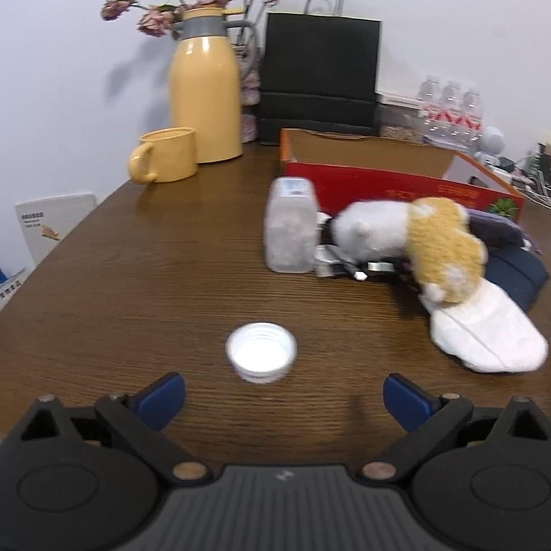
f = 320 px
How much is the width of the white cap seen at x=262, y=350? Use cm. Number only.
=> 4.3
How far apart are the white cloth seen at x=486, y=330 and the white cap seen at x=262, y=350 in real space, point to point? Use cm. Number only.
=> 16.8
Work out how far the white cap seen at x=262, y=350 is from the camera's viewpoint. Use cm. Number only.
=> 19.9
